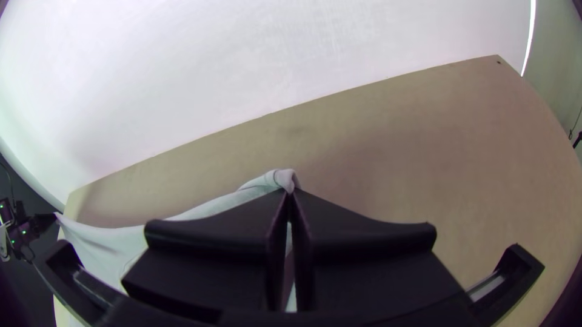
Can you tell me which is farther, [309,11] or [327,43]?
[327,43]

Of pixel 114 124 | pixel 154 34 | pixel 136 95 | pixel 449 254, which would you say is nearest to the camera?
pixel 449 254

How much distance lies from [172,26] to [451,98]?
303 mm

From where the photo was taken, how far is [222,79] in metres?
0.234

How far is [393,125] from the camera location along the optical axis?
170mm

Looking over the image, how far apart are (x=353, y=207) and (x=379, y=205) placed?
0.019 m

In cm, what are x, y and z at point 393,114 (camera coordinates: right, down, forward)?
(9.6, -2.2, 17.7)

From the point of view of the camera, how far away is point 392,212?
125mm

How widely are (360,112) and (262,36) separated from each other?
129 mm

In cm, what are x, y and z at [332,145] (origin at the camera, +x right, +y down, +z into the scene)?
(3.7, 0.7, 18.0)

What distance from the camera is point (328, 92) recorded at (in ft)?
0.838

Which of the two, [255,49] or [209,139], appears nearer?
[255,49]

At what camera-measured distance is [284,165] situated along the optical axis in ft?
0.607

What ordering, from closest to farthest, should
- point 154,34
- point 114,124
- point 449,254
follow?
point 449,254, point 154,34, point 114,124

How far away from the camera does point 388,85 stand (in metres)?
0.202

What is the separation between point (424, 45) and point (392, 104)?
12.0cm

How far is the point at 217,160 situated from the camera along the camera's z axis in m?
0.220

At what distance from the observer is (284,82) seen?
244 millimetres

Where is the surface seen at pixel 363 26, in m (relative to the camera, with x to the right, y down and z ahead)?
(0.082, -0.125, 0.199)

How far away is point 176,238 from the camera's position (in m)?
0.036

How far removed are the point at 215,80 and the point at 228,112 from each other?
0.049m

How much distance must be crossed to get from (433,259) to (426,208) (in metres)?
0.104

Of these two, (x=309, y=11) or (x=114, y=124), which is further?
(x=114, y=124)
